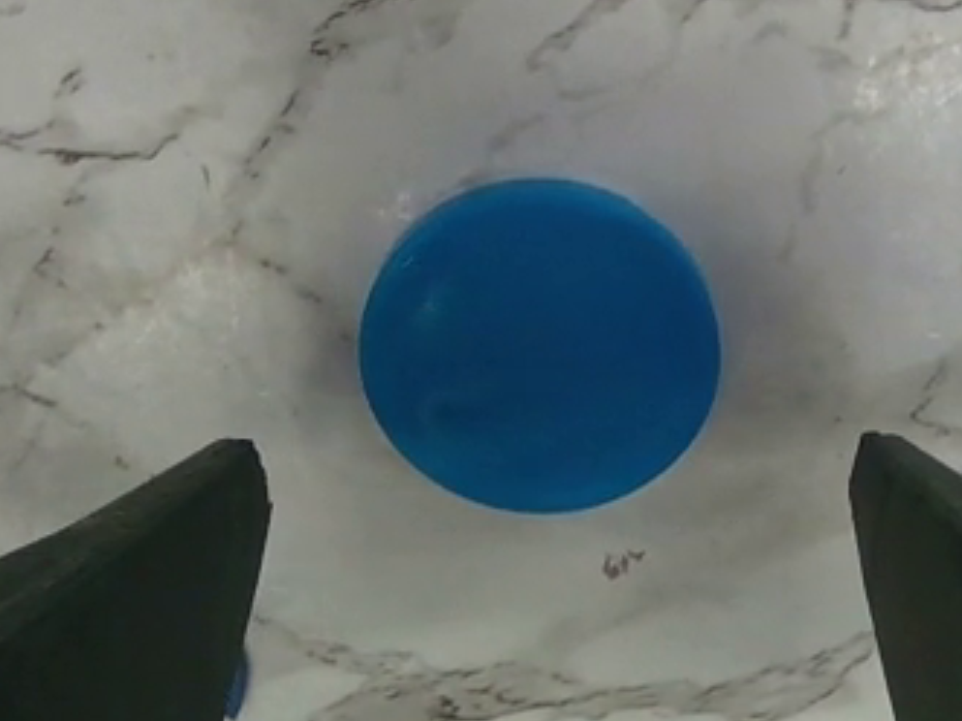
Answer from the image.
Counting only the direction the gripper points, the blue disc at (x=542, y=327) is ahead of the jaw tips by 1.9 centimetres.
